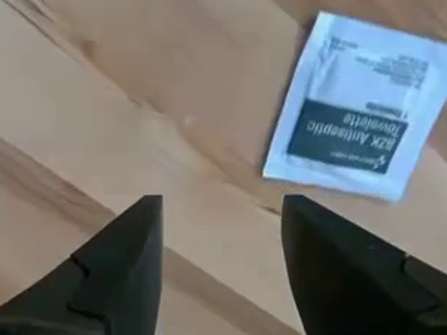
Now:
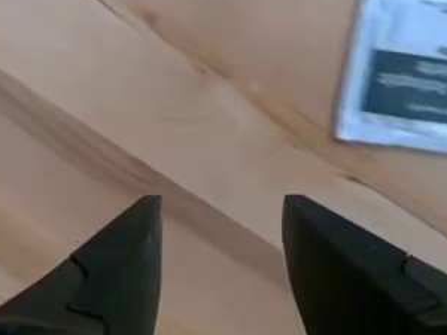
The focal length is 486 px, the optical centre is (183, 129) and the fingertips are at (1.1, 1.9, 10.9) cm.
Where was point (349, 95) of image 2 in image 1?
[279, 139]
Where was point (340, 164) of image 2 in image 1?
[263, 198]
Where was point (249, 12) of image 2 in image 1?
[190, 52]
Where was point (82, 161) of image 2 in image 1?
[11, 181]
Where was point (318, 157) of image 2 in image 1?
[243, 190]
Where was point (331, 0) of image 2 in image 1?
[273, 50]
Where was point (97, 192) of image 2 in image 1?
[26, 211]
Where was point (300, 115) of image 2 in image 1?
[230, 153]
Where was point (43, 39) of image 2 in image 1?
out of view
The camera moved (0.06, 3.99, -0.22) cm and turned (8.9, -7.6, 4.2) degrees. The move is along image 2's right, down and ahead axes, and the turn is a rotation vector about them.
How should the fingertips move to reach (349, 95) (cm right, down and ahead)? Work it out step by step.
In image 1: (279, 139)
Lens distortion: small
With the camera's turn undone = (279, 139) rotated by (-8.9, 7.6, -4.2) degrees = (354, 207)
Shift in y = 207 - 95 = 112 px
Pixels from centre = 207 - 129 = 78 px
Depth = (focal length · move down - pixels from centre · move ahead) / shift = (486 · 3.99 - 78 · (-0.22)) / 112 = (1939.14 - (-17.16)) / 112 = 1956.3 / 112 = 17.5 cm
Right of the camera = (x - centre x) · depth / focal length = (349 - 183) · 17.5 / 486 = 6.0 cm
Down from the camera = (y - centre y) · depth / focal length = (95 - 129) · 17.5 / 486 = -1.2 cm
Offset = (right, down, depth) - fingertips = (6.0, -1.2, 17.5) - (1.1, 1.9, 10.9) = (4.9, -3.1, 6.6) cm
Between the fingers? no
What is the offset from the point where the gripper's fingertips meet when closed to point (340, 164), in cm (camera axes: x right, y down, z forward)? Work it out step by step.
In image 1: (263, 198)
Lens distortion: small
With the camera's turn undone = (263, 198) rotated by (-8.9, 7.6, -4.2) degrees = (343, 272)
Shift in y = 272 - 164 = 108 px
Pixels from centre = 272 - 129 = 143 px
Depth = (focal length · move down - pixels from centre · move ahead) / shift = (486 · 3.99 - 143 · (-0.22)) / 108 = (1939.14 - (-31.46)) / 108 = 1970.6 / 108 = 18.2 cm
Right of the camera = (x - centre x) · depth / focal length = (340 - 183) · 18.2 / 486 = 5.9 cm
Down from the camera = (y - centre y) · depth / focal length = (164 - 129) · 18.2 / 486 = 1.3 cm
Offset = (right, down, depth) - fingertips = (5.9, 1.3, 18.2) - (1.1, 1.9, 10.9) = (4.8, -0.6, 7.3) cm
Between the fingers? no
